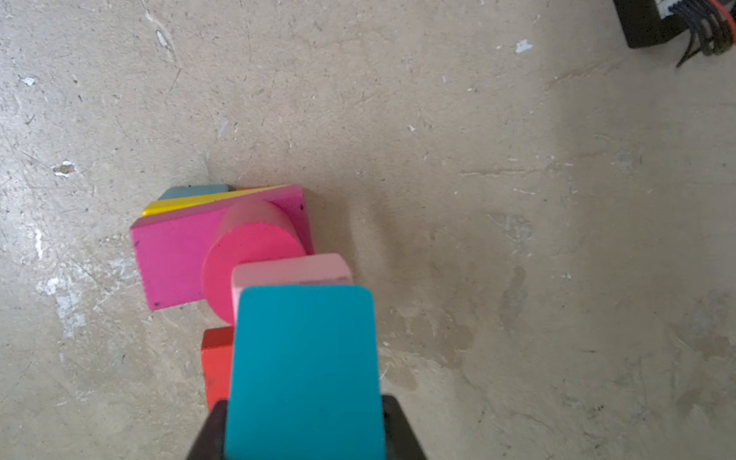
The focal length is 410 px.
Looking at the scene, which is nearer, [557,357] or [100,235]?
[100,235]

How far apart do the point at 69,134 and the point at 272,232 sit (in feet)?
0.41

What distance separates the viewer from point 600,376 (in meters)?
0.28

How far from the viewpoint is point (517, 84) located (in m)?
0.22

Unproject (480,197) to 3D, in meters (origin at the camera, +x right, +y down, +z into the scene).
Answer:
(0.056, -0.017, 0.228)

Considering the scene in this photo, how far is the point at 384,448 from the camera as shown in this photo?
3.25 inches

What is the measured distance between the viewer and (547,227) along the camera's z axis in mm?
244

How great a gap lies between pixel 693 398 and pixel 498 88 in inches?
8.99

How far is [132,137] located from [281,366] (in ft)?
0.46

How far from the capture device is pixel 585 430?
288 millimetres

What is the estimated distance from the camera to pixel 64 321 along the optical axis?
7.15 inches

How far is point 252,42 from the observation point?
17.5cm

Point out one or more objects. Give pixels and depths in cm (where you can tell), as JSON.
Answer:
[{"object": "teal block", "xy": [304, 398], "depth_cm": 8.2}, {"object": "pale pink block", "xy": [292, 273]}]

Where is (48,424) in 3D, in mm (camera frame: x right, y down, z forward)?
(-161, 92, 191)

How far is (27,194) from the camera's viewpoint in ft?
0.53

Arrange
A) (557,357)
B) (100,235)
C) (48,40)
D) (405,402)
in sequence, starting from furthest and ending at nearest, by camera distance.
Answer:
1. (557,357)
2. (405,402)
3. (100,235)
4. (48,40)

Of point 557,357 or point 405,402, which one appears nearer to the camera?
point 405,402

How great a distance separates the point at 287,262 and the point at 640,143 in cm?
22.1
